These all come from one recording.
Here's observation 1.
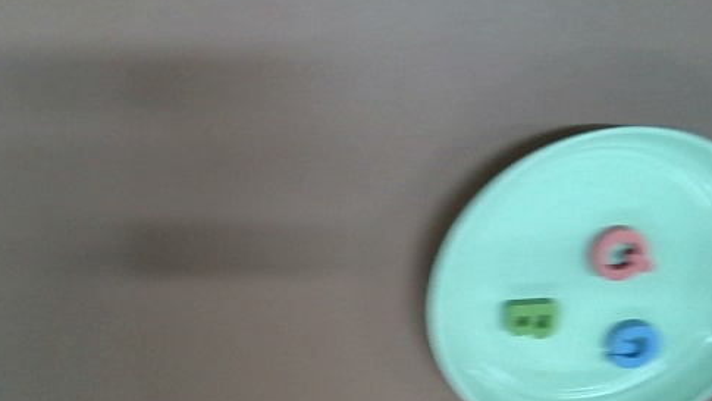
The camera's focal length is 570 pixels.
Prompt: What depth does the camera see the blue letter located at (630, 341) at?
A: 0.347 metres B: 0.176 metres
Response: A: 0.347 metres

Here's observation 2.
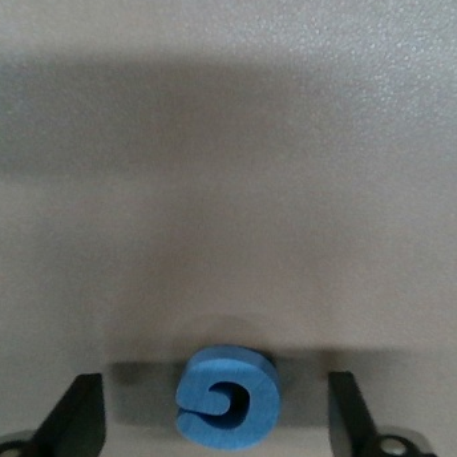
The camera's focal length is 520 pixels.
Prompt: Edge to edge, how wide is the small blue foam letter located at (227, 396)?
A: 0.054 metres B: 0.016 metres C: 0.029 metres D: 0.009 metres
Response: C: 0.029 metres

